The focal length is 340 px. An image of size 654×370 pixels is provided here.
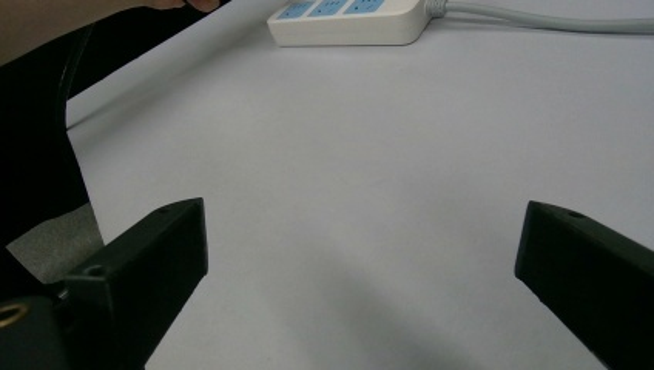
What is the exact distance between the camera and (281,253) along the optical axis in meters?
0.19

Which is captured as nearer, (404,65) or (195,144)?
(404,65)

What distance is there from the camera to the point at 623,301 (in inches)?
2.56

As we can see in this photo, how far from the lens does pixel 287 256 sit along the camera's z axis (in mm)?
190

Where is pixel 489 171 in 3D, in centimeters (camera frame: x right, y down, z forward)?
(8.9, -0.7, 18.2)

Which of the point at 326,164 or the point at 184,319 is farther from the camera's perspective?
the point at 326,164

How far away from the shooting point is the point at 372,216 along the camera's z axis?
0.19m

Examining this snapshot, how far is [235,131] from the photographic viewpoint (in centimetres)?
29.3

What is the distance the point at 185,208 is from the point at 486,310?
125mm

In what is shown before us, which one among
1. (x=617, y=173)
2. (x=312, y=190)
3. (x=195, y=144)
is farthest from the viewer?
(x=195, y=144)

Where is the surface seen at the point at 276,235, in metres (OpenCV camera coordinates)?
(-0.030, 0.031, 0.203)

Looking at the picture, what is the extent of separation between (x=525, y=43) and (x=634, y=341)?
0.776ft

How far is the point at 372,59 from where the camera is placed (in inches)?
11.62

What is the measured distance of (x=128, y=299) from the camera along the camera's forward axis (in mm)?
62

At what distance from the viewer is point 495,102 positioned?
21.3 cm

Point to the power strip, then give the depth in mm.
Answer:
(347,19), 298 mm

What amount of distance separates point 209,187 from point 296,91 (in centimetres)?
11.6
